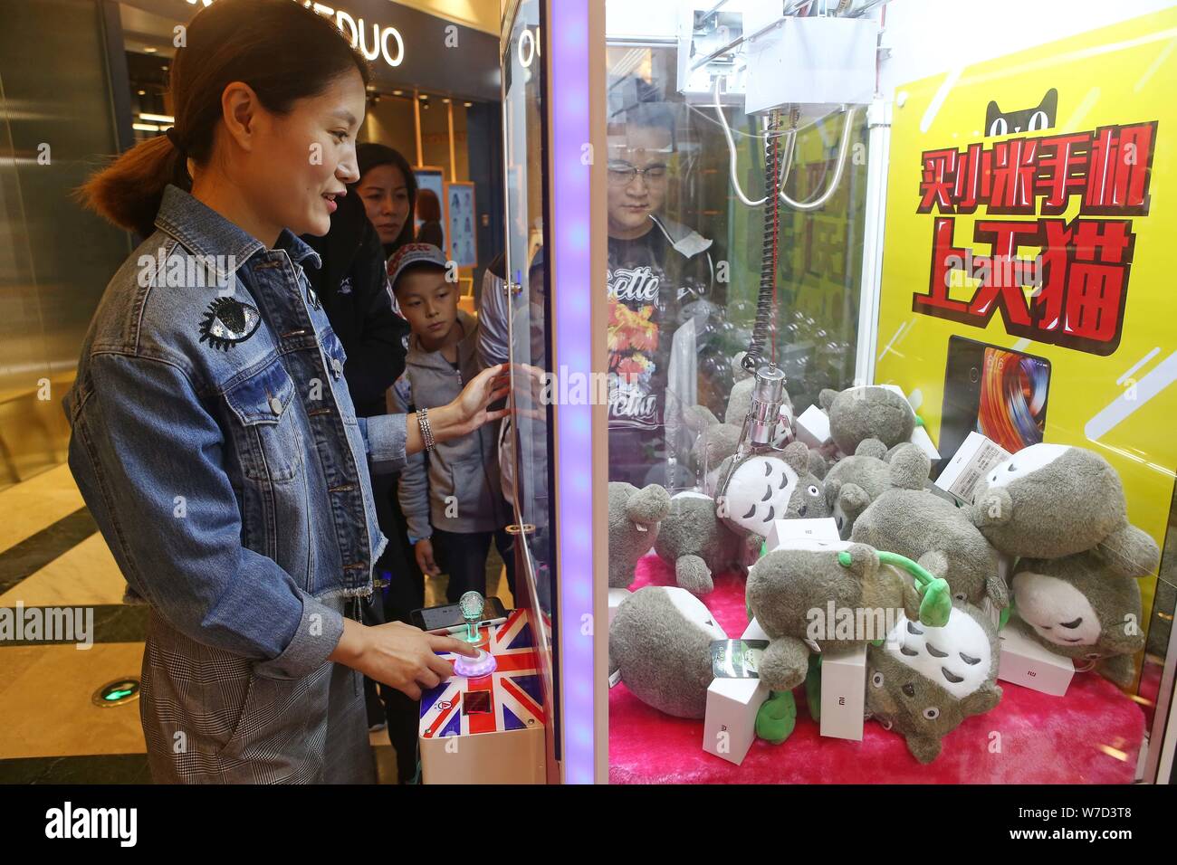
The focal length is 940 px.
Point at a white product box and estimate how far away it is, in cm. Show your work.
Position in the image: (733, 709)
Opposite edges: (722, 756), (757, 622)
Apparent span = sqrt((757 - 722)^2 + (756 - 622)^2) = 138 px
True span: about 17.5 cm
Distance = focal length * true span / apparent span = 940 * 17.5 / 138 = 119.2 cm
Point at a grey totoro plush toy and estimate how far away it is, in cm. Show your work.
Position in the image: (1058, 508)
Opposite edges: (978, 482), (1154, 544)
Apparent span = sqrt((1154 - 978)^2 + (544 - 482)^2) = 187 px
True span: about 24.8 cm
Distance = focal length * true span / apparent span = 940 * 24.8 / 187 = 124.7 cm
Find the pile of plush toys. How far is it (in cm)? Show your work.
Position in the image: (877, 567)
Opposite edges: (613, 567), (1154, 567)
Apparent span = 1154 - 613 = 541 px
True span: about 72.9 cm
Distance = focal length * true span / apparent span = 940 * 72.9 / 541 = 126.7 cm
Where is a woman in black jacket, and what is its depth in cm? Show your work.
Position in the image: (375, 375)
Opposite edges: (365, 144), (403, 779)
Apparent span = sqrt((403 - 365)^2 + (779 - 144)^2) = 636 px
True span: about 110.1 cm
Distance = focal length * true span / apparent span = 940 * 110.1 / 636 = 162.7 cm
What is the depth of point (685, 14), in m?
1.489
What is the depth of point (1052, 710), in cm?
128.0
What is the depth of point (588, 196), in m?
0.847
